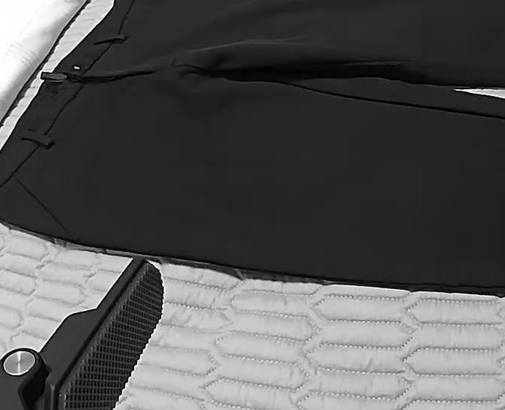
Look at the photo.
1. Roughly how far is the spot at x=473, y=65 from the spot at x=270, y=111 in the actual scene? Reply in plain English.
Straight-line distance, the spot at x=473, y=65 to the spot at x=270, y=111: 19.6 cm.
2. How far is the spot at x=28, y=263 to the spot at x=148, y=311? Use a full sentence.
The 3D distance between the spot at x=28, y=263 and the spot at x=148, y=311 comes to 33.8 cm.
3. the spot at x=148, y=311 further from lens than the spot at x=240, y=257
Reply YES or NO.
NO
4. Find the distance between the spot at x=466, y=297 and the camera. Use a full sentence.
The estimated depth of the spot at x=466, y=297 from the camera is 28.9 cm.
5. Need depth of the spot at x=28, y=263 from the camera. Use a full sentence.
In camera coordinates, the spot at x=28, y=263 has a depth of 39.8 cm.
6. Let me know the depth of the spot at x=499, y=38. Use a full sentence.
Seen from the camera, the spot at x=499, y=38 lies at a depth of 40.9 cm.
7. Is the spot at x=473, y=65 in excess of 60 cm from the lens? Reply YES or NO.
NO
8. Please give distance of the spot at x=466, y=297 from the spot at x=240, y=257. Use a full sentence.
From the spot at x=466, y=297 to the spot at x=240, y=257 it is 16.2 cm.
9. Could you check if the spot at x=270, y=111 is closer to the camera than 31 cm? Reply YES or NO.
NO
